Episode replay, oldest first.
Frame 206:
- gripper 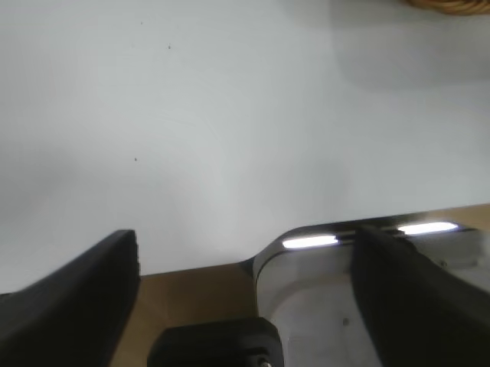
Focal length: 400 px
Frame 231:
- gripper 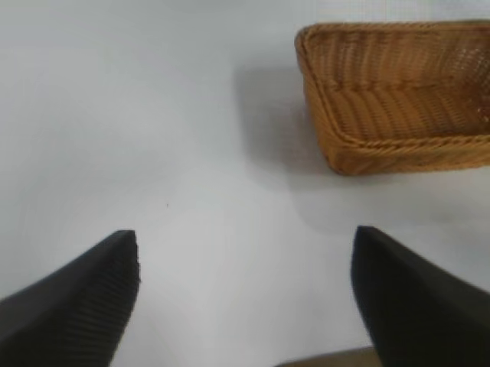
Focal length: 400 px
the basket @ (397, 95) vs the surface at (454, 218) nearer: the surface at (454, 218)
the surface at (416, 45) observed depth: 50.5 cm
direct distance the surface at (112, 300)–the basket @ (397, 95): 50.5 cm
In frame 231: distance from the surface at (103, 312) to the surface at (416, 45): 51.6 cm
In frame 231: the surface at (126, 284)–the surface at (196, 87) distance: 43.4 cm
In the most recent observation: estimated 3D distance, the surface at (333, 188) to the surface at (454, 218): 13.4 cm
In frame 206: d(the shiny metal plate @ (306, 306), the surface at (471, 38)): 26.2 cm
